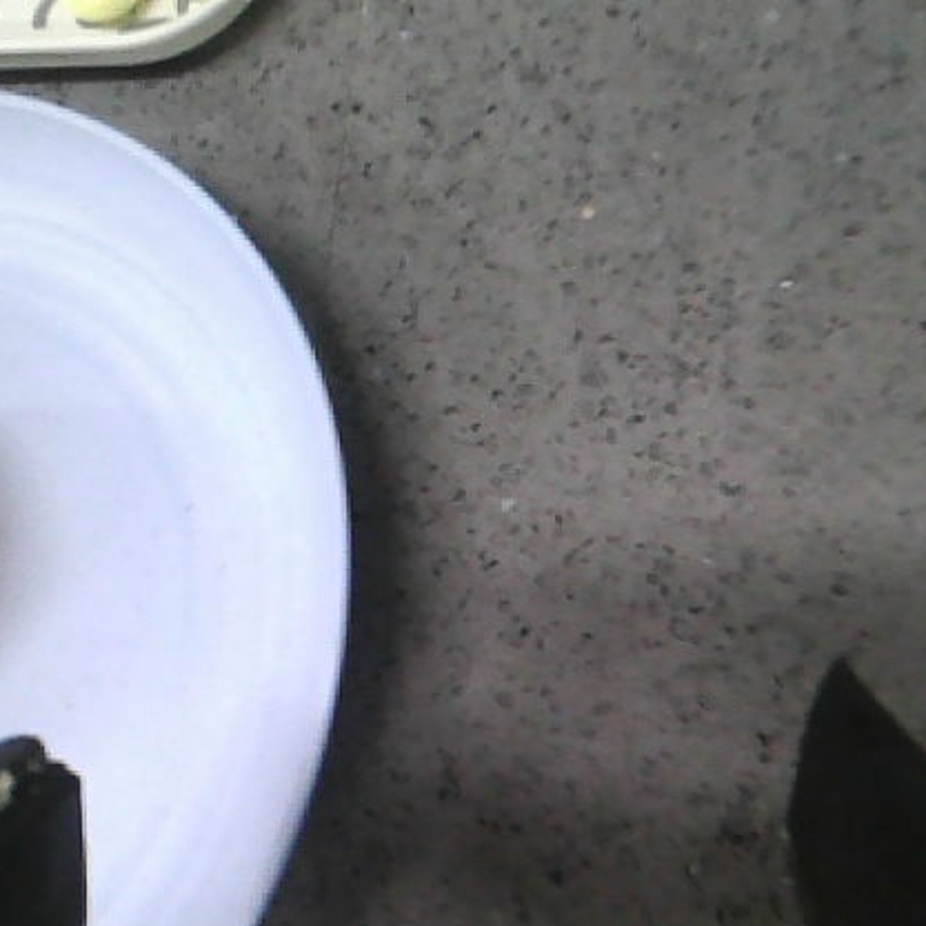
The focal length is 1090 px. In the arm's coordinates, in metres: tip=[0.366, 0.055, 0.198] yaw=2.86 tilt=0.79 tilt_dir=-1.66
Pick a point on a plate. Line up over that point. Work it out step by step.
Plate: pixel (74, 360)
Going straight down, the gripper lands at: (519, 871)
Gap right in the picture ≈ -0.086 m
Gap up in the picture ≈ 0.104 m
Picture right, in the arm's axes = (cos(yaw), sin(yaw)) = (cos(2.86), sin(2.86)) = (-0.961, 0.278)
Picture up, in the arm's axes = (-sin(yaw), cos(yaw)) = (-0.278, -0.961)
Move = gap right · picture right + gap up · picture up = -0.086 · (-0.961, 0.278) + 0.104 · (-0.278, -0.961) = (0.054, -0.124) m
New position = tip + move = (0.366, 0.055) + (0.054, -0.124) = (0.420, -0.069) m
Distance to move = √(0.054² + (-0.124)²) = 0.135 m
Lined up to begin with (within 0.02 m)? 0.135 ≥ 0.02, so no
